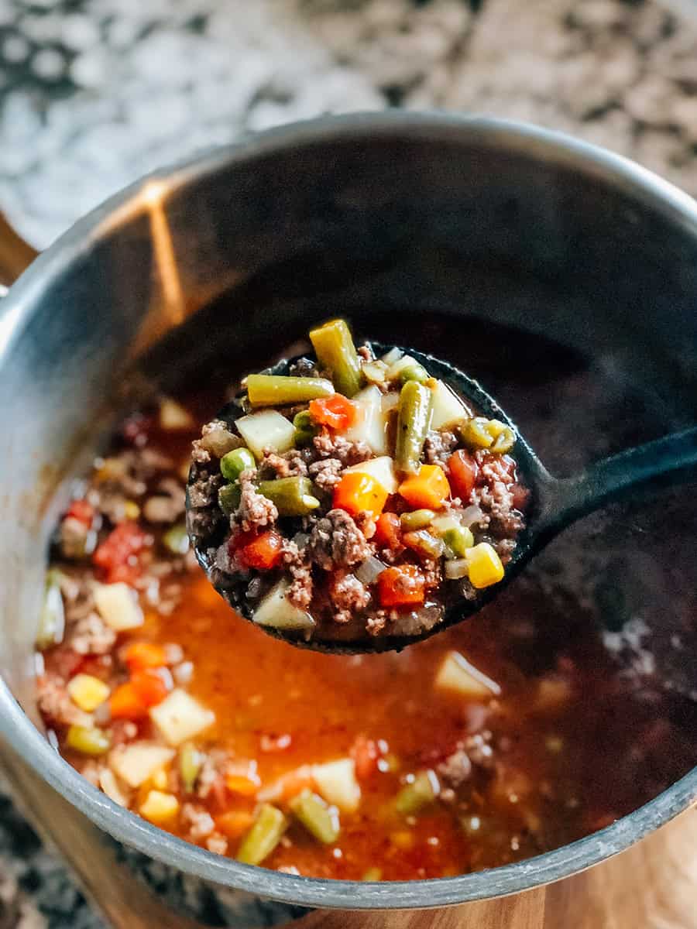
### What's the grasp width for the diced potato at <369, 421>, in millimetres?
Approximately 11 mm.

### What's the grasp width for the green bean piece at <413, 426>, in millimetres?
Approximately 9 mm.

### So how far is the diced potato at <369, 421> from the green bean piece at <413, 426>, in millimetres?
Approximately 16 mm.

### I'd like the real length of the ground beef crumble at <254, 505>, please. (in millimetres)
Approximately 16 mm.

